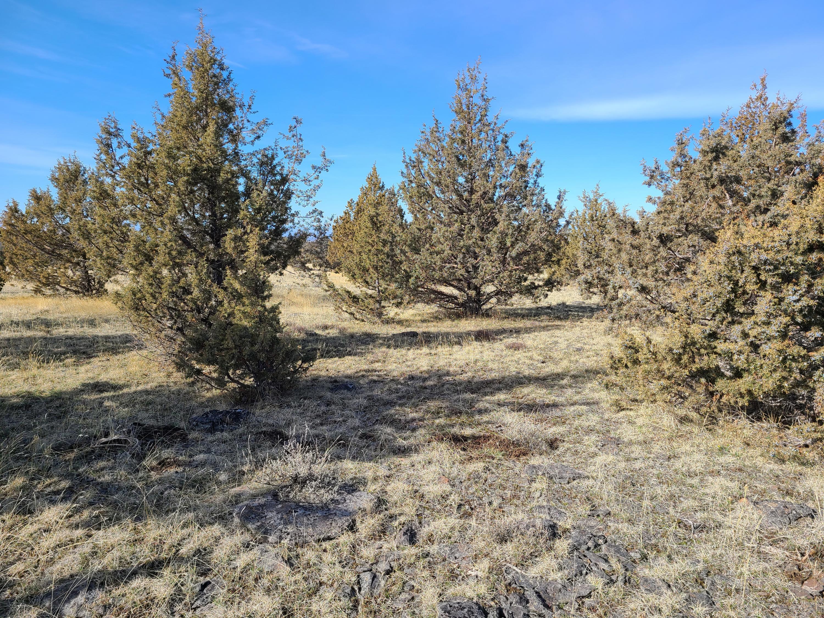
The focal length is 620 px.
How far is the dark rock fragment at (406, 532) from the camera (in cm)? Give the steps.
Edge pixels: (407, 523), (407, 545)
Actual span ≈ 11.6 cm
Span in pixels = 545 - 523 = 22 px
Depth = focal length * actual span / span in pixels = 620 * 11.6 / 22 = 326.9 cm
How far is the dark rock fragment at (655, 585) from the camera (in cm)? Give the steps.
Edge pixels: (638, 583), (670, 587)
Actual span ≈ 14.6 cm
Span in pixels = sqrt((670 - 638)^2 + (587 - 583)^2) = 32 px
Depth = focal length * actual span / span in pixels = 620 * 14.6 / 32 = 282.9 cm
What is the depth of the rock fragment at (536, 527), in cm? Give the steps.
Edge pixels: (516, 523), (558, 531)
Actual span ≈ 23.0 cm
Span in pixels = sqrt((558 - 516)^2 + (531 - 523)^2) = 43 px
Depth = focal length * actual span / span in pixels = 620 * 23.0 / 43 = 331.6 cm
